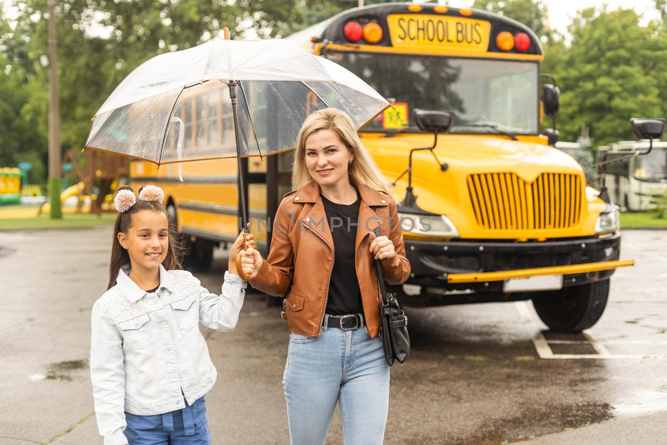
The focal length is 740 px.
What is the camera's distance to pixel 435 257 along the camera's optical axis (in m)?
5.24

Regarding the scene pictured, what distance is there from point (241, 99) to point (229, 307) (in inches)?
44.6

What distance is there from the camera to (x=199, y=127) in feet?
12.1

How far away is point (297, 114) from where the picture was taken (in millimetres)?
3350

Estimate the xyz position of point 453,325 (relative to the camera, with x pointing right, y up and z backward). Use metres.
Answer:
(1.14, -0.97, -7.02)

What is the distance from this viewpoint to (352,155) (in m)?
2.83

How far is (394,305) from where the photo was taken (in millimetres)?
2672

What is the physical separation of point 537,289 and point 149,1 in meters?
21.8

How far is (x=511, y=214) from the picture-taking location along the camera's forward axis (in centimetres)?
541

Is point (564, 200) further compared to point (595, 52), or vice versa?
point (595, 52)

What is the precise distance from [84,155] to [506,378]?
41.5 m

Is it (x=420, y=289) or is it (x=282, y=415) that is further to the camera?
(x=420, y=289)

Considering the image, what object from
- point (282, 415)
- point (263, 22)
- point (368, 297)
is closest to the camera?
point (368, 297)

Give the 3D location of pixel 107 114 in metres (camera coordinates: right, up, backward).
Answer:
(-0.95, 0.45, -3.11)

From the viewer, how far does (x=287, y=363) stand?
2760mm

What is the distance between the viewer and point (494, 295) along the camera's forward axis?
5.77 meters

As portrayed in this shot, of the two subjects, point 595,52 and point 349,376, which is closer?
point 349,376

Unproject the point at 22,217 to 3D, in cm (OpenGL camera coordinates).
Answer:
(-1041, 17, -2478)

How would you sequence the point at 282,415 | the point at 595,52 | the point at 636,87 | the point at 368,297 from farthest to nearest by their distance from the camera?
1. the point at 595,52
2. the point at 636,87
3. the point at 282,415
4. the point at 368,297

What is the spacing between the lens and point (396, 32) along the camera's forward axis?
6.20 metres

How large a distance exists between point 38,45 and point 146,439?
1003 inches

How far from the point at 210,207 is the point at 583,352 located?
467 cm

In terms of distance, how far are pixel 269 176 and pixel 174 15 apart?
19.0 meters
